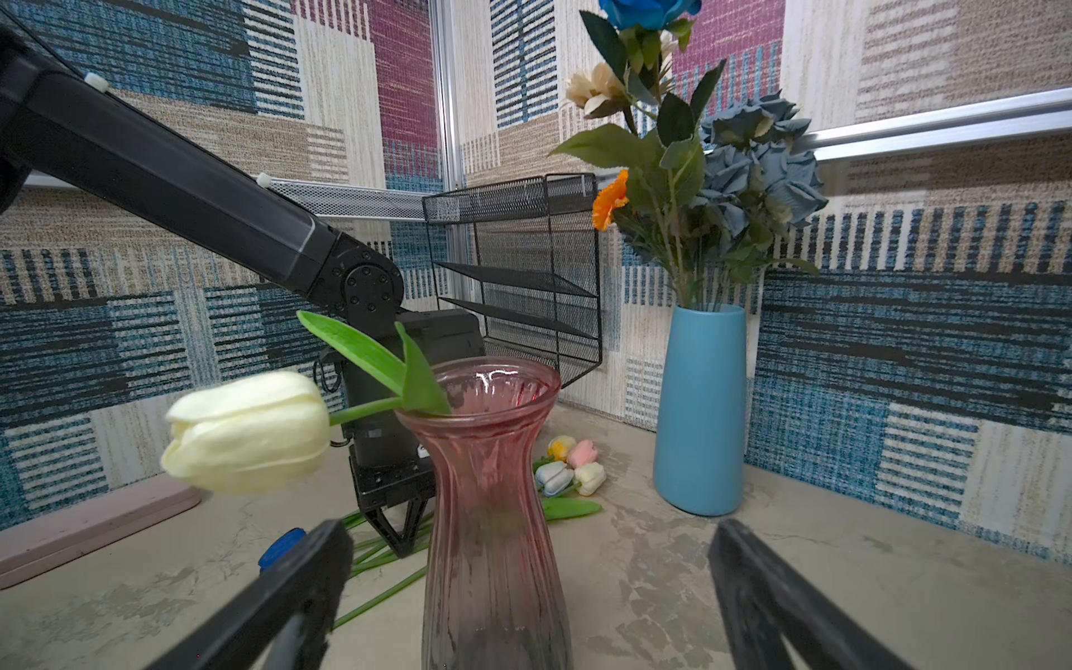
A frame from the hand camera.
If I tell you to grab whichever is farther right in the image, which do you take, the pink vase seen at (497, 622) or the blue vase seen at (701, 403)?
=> the blue vase
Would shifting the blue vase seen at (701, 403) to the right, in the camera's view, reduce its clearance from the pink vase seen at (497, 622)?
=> no
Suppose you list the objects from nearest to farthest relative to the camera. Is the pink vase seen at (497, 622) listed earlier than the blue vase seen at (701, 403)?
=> yes
